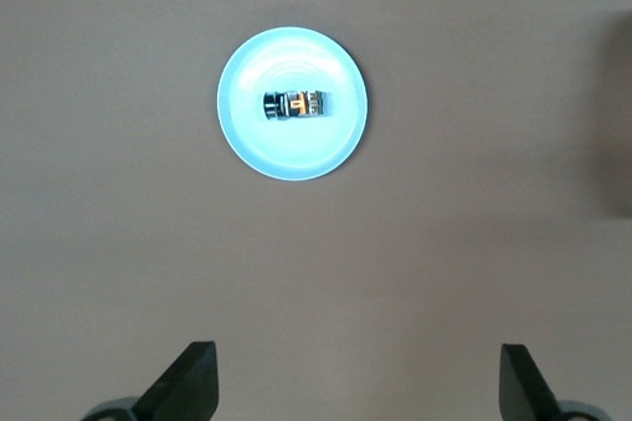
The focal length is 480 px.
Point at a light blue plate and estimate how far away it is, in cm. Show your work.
Location: (287, 58)
Endpoints: (292, 27), (292, 180)
Span in the image = 180 - 27 = 153 px
Real span ~ 18.6 cm
Distance from the camera = focal length * real span / span in the image = 480 * 18.6 / 153 = 58.4 cm
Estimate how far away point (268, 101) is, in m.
0.579
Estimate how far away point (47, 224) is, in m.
0.645
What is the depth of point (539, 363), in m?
0.659
